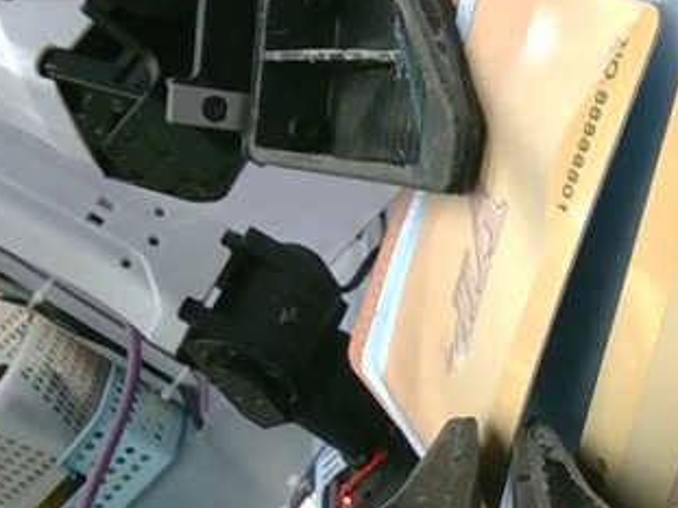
**Question:** Q: distance between the spot at pixel <402, 164> and the spot at pixel <668, 330>?
(1) 7.5 centimeters
(2) 17.6 centimeters
(3) 4.9 centimeters
(4) 11.5 centimeters
**Answer:** (1)

**Question:** depth of the spot at pixel <559, 288>
(1) 12.4 centimeters
(2) 21.5 centimeters
(3) 37.3 centimeters
**Answer:** (1)

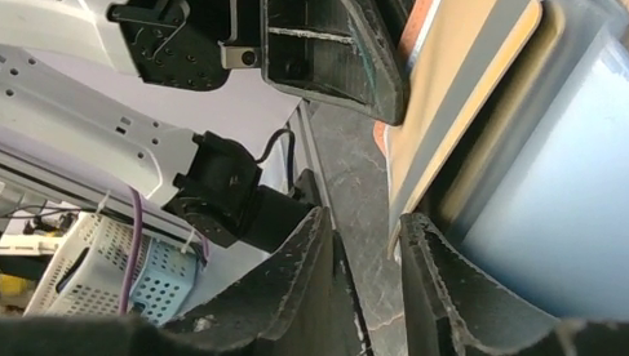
**Question:** Q: distance between the spot at pixel <513, 232> and the spot at pixel <322, 130>?
(1) 36.3 centimeters
(2) 60.0 centimeters
(3) 99.1 centimeters
**Answer:** (2)

**Question:** depth of the spot at pixel <175, 301>
(1) 196.9 centimeters
(2) 91.0 centimeters
**Answer:** (2)

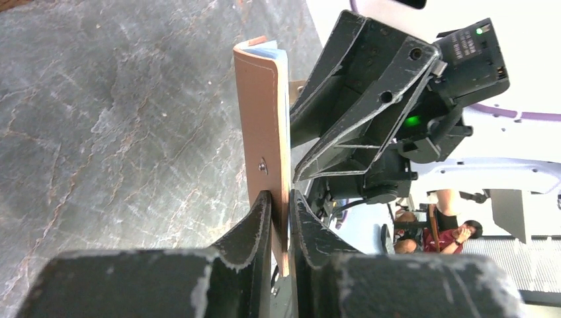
**Question:** Q: distance between the spot at pixel <491, 245> and the spot at pixel <481, 75>?
(1) 486.0 centimeters
(2) 903.7 centimeters
(3) 1680.5 centimeters
**Answer:** (1)

**Question:** depth of the spot at pixel <354, 155>
(1) 23.0 centimeters
(2) 38.2 centimeters
**Answer:** (1)

